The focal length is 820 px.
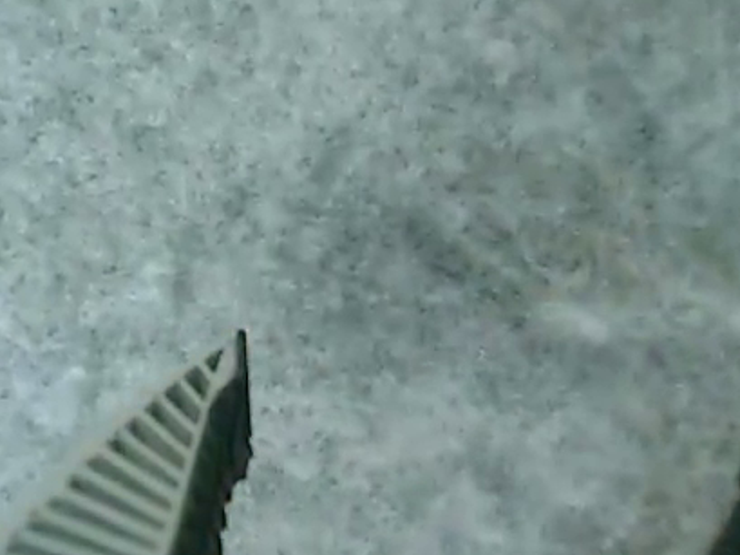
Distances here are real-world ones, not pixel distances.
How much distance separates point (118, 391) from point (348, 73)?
2.85 inches

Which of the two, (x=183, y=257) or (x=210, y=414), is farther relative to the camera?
(x=183, y=257)

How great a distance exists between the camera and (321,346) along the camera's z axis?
153 millimetres

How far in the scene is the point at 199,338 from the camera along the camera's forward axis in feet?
0.496

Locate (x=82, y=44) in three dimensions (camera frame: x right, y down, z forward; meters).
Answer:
(-0.049, -0.039, 0.136)

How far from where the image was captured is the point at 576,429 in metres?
0.163

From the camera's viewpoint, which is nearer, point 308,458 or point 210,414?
point 210,414

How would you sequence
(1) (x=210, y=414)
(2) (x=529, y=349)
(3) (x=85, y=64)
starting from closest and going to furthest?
(1) (x=210, y=414), (3) (x=85, y=64), (2) (x=529, y=349)

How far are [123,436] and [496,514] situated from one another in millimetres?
90

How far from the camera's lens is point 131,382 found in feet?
0.498

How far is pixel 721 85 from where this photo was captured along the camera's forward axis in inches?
5.75

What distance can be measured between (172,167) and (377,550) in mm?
86

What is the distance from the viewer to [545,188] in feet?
0.490

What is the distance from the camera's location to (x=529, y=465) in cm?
16.4

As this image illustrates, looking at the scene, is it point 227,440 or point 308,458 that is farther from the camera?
point 308,458

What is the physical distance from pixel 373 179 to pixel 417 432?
0.050 metres

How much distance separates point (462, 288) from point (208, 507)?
0.228 feet

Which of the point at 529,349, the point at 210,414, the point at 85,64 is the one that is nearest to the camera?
the point at 210,414

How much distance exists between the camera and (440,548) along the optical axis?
0.546 feet

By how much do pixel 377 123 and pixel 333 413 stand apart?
5.5cm

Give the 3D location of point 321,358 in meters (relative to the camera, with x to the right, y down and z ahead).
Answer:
(-0.009, 0.015, 0.154)

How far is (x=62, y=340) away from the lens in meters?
0.148

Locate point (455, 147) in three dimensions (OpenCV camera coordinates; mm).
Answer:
(15, -23, 146)
